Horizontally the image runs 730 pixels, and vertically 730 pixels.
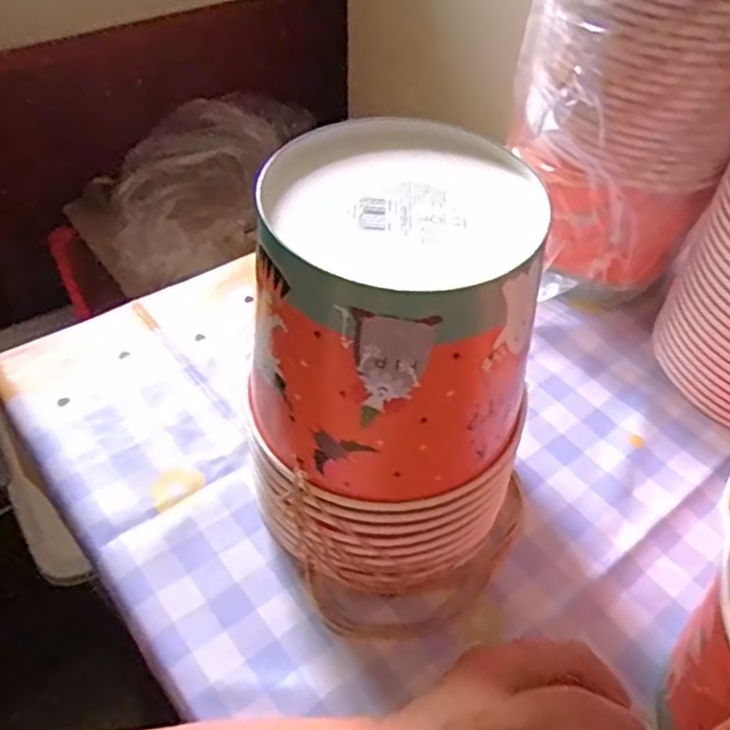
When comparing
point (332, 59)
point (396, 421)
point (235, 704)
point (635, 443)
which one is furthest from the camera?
point (332, 59)

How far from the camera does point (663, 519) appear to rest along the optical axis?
1.522 feet

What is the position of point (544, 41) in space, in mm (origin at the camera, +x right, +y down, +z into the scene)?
(129, -232, 501)

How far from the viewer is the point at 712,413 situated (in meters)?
0.530

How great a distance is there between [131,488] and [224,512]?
0.209 ft

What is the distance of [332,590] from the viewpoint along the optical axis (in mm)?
420

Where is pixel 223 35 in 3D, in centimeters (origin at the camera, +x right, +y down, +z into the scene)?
(-19.0, -44.2, 95.6)

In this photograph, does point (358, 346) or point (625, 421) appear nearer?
point (358, 346)

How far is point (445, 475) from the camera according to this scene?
1.179 ft

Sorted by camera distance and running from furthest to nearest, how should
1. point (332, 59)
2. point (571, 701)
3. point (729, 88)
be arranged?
point (332, 59) → point (729, 88) → point (571, 701)

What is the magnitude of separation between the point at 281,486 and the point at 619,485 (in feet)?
0.812

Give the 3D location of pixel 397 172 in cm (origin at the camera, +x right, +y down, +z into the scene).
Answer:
(1.6, -9.5, 34.8)

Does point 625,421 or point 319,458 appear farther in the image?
point 625,421

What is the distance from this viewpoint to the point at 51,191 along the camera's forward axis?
95.2 cm

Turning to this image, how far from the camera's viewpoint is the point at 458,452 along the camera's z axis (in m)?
0.350

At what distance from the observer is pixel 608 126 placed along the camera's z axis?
18.43 inches

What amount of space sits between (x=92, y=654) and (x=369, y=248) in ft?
3.206

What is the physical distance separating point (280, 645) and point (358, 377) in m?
0.183

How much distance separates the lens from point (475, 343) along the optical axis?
0.999 feet

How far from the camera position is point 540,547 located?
450mm

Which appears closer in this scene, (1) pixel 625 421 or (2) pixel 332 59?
(1) pixel 625 421

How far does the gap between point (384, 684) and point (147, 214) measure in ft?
2.191

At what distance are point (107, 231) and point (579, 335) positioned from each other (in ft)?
1.936
